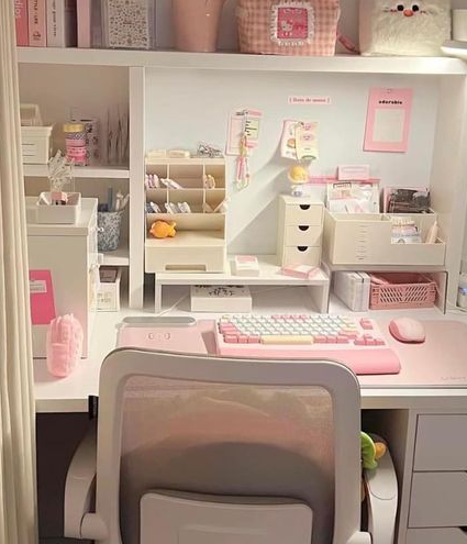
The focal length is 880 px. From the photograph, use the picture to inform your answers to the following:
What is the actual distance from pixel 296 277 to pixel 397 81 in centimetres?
61

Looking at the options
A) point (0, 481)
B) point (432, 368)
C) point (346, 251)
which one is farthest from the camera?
point (346, 251)

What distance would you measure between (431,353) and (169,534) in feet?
2.54

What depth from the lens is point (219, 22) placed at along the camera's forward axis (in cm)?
224

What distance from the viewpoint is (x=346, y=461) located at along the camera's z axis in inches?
59.6

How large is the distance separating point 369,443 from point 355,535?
0.68ft

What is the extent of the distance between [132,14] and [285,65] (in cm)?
39

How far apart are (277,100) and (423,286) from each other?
0.63 m

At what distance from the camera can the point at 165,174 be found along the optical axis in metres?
2.34

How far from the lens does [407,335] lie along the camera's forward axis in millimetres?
2068

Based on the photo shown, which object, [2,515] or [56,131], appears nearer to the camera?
[2,515]

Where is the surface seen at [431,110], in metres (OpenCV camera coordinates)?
(0.54, -0.44, 2.42)

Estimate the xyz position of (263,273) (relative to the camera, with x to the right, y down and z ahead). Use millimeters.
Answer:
(79, 3, 2330)

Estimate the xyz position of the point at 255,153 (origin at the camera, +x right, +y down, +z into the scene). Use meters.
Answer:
(0.06, -0.33, 2.41)

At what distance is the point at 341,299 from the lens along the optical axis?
2.39m

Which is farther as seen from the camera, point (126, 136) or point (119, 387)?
point (126, 136)

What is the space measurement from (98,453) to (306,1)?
3.98ft

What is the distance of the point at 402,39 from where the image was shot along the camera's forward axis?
2205 millimetres

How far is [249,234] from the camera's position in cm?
248

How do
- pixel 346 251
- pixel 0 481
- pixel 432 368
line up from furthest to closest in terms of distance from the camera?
pixel 346 251
pixel 432 368
pixel 0 481

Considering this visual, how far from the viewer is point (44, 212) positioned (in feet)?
6.31

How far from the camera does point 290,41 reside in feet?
7.04

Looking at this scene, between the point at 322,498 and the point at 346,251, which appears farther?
the point at 346,251
